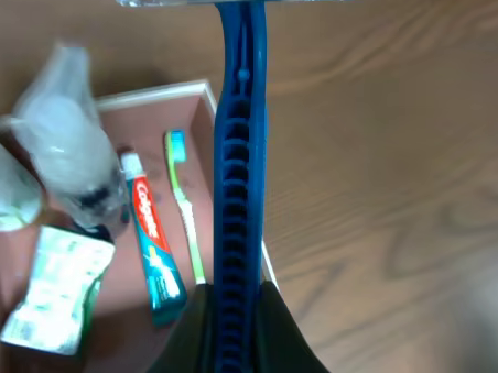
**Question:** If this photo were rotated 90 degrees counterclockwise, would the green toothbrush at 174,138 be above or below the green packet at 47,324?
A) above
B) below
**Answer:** A

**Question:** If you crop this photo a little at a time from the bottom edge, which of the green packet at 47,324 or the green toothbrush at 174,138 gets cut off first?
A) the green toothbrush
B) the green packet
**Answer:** B

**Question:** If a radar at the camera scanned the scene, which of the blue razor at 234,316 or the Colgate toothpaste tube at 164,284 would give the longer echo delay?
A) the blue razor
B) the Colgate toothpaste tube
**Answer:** B

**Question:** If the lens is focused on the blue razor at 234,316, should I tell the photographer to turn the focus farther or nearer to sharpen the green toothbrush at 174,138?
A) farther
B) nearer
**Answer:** A

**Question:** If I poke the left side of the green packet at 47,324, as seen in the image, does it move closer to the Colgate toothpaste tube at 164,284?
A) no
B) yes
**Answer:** B

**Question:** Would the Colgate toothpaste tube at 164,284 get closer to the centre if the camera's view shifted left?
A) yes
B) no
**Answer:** A

